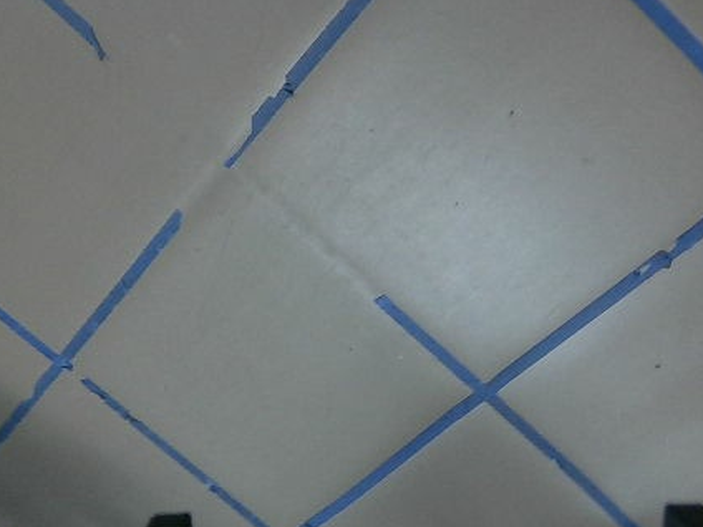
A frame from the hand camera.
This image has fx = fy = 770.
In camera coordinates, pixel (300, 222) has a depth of 51.7 centimetres.
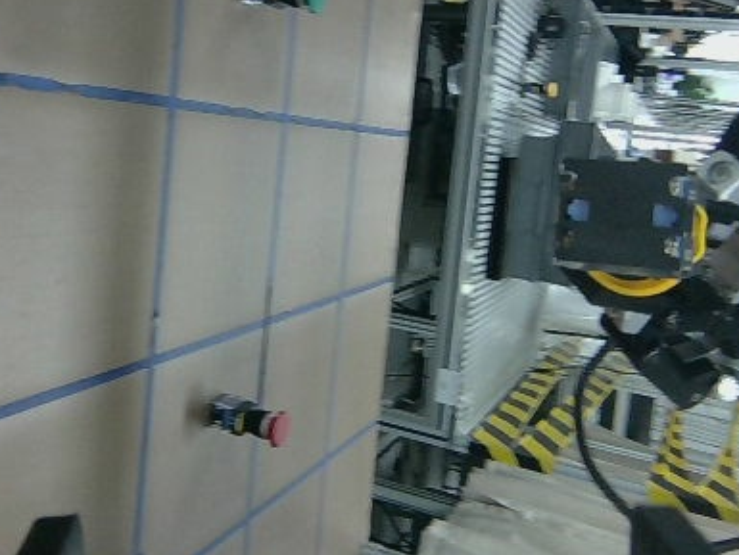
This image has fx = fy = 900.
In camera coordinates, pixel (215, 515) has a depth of 102.9 centimetres.
